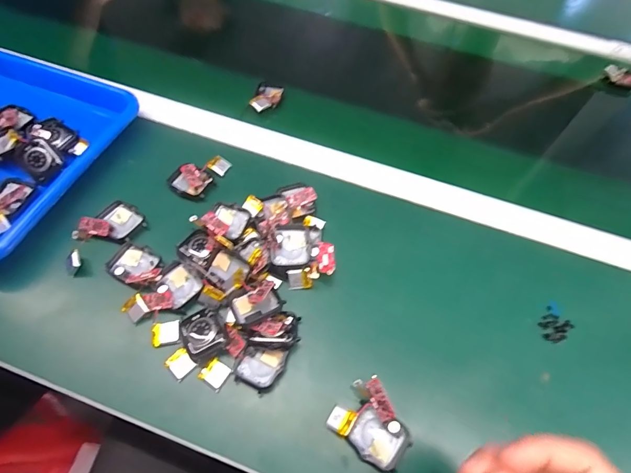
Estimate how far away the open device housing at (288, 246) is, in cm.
35.0
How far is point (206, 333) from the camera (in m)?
0.307
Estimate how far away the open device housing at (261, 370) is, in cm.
31.1
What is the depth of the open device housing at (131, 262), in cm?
34.6
